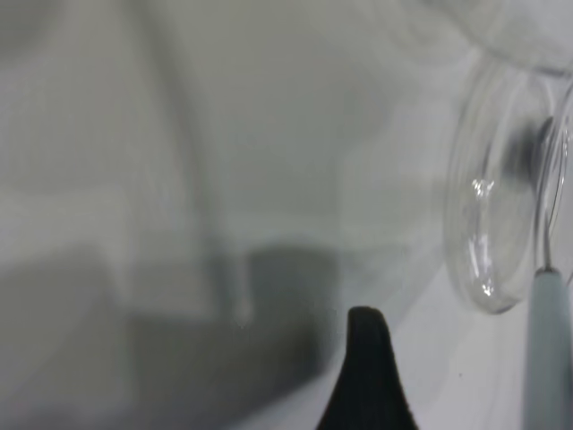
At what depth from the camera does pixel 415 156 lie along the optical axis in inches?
6.29

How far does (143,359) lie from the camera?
10.0 cm

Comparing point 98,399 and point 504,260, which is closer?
point 98,399

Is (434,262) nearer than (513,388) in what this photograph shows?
Yes

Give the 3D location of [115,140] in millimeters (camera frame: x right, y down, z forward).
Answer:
(-28, -13, 86)

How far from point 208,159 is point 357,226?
0.055m

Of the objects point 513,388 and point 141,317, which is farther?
point 513,388

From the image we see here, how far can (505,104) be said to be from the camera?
202mm

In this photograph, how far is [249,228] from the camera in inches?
4.46

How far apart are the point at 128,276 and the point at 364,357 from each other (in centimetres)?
4.5

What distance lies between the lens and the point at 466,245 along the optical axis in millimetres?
197

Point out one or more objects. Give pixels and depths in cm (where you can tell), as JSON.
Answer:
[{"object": "lid", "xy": [493, 223], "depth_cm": 21.2}, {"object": "handle", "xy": [548, 358]}]

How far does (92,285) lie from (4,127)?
0.028 metres

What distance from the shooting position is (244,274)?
0.377 ft

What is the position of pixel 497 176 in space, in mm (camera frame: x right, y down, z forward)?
(77, -17, 206)

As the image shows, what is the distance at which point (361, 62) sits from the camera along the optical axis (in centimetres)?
13.2

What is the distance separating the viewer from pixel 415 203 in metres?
0.165

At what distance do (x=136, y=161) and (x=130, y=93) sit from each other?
0.036ft
